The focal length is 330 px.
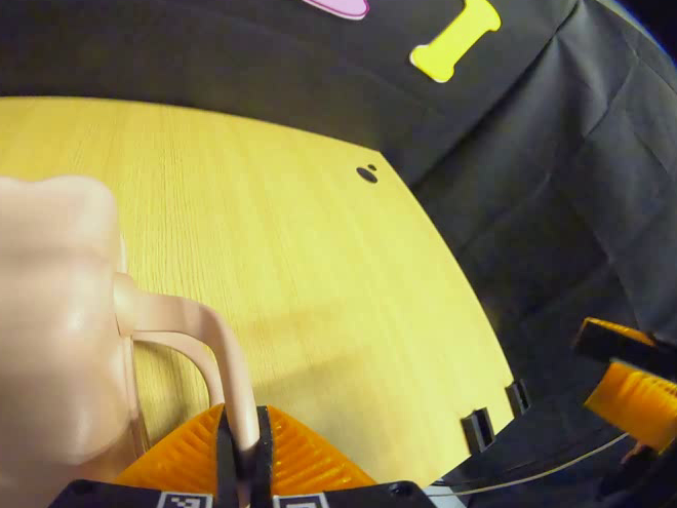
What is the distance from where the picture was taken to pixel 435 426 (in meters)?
0.39

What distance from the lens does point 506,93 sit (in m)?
0.73

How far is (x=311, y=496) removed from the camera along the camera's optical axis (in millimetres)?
68

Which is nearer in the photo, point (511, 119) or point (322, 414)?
point (322, 414)

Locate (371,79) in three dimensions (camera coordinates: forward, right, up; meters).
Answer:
(0.575, 0.089, 0.387)

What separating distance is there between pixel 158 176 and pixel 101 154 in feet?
0.31

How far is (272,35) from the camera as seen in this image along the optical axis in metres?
0.41

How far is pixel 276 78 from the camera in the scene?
503 millimetres

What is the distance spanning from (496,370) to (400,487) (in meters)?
0.60

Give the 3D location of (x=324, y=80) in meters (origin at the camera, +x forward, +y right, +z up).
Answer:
(0.544, -0.005, 0.365)

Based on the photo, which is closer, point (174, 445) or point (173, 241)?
point (174, 445)

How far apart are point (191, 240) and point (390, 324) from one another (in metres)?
0.29

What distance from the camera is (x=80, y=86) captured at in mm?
347

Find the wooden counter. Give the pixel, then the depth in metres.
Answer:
[288, 226], 0.459 metres

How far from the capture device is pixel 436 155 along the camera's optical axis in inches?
35.36

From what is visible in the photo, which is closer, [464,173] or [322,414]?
[322,414]

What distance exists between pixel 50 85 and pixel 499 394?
39.24 inches

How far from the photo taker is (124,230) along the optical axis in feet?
1.00
